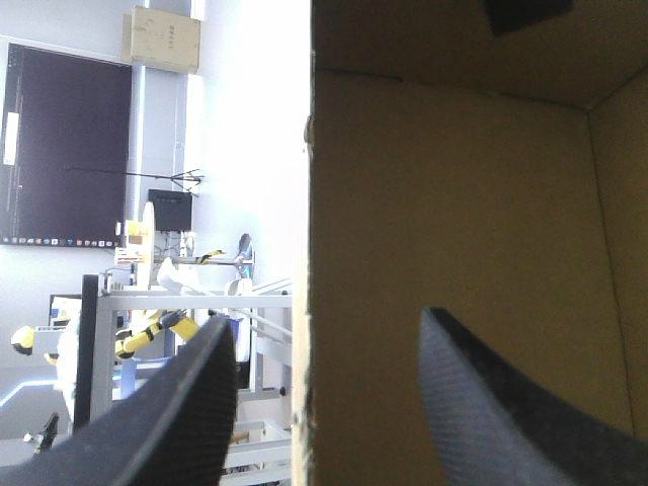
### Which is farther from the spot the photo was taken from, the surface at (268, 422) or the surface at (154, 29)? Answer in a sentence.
That's the surface at (154, 29).

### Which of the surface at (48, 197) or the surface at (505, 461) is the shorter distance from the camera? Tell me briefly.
The surface at (505, 461), by the look of it.

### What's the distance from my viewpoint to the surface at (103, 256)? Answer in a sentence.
The camera is 15.4ft from the surface at (103, 256).

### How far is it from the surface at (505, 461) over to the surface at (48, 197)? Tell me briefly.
Roughly 16.8ft in a straight line.

